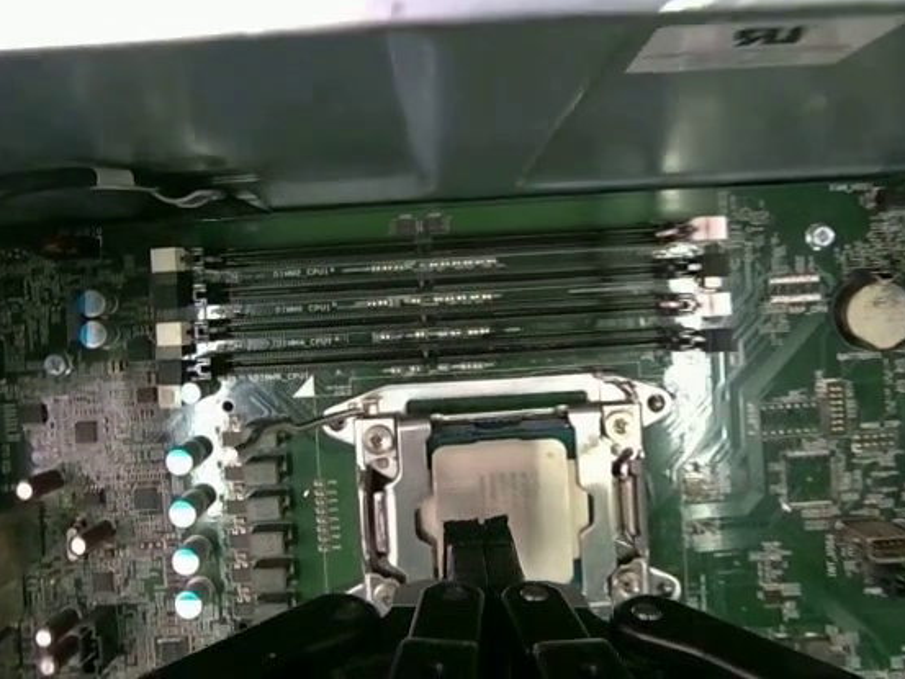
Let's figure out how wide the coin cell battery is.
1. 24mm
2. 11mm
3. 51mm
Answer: 1
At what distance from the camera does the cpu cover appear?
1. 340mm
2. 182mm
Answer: 2
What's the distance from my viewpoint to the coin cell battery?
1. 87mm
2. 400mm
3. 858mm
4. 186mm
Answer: 4
